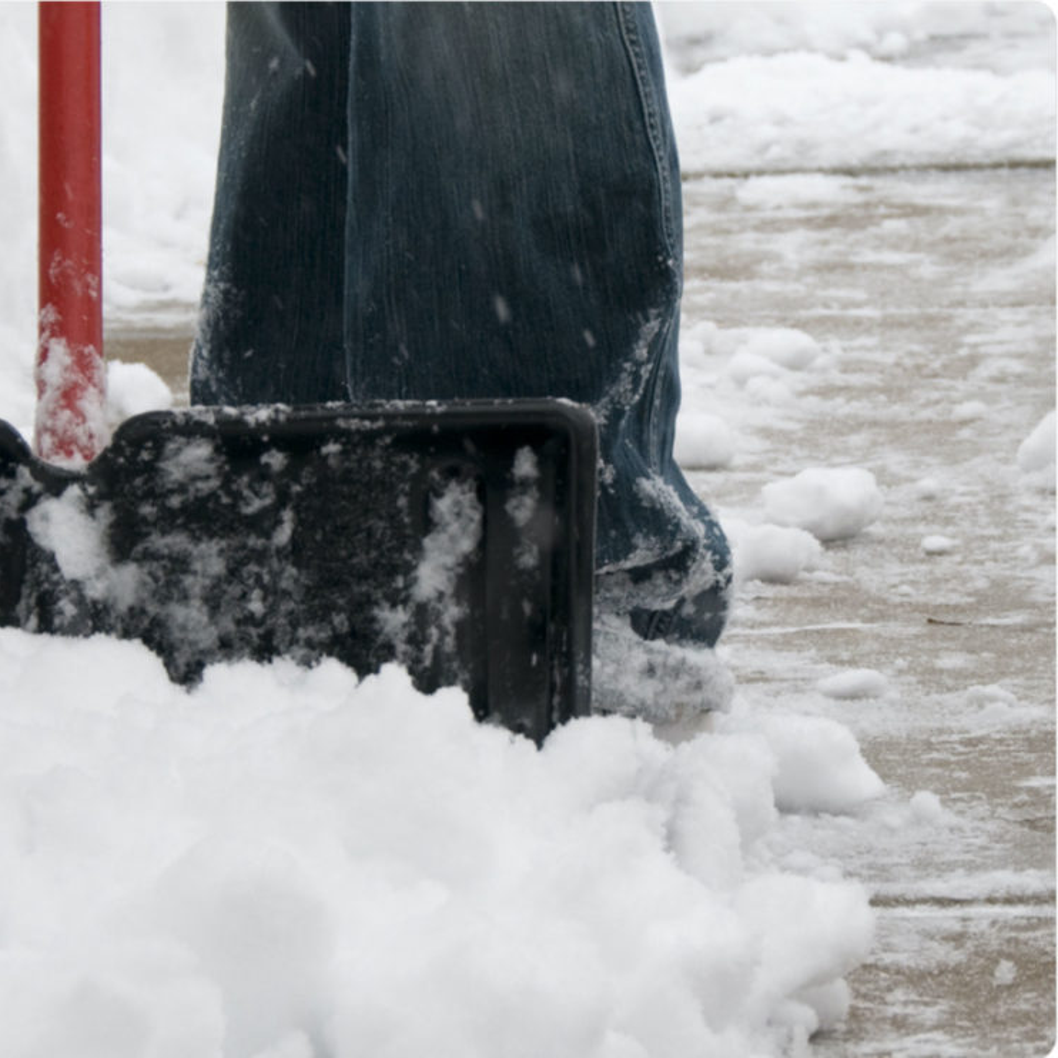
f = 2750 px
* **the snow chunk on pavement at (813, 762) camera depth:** 5 feet
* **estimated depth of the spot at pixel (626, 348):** 5 feet
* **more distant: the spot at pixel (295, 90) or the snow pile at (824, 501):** the snow pile at (824, 501)
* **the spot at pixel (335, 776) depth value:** 4 feet
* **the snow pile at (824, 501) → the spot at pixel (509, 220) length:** 2 feet
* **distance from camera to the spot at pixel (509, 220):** 5 feet
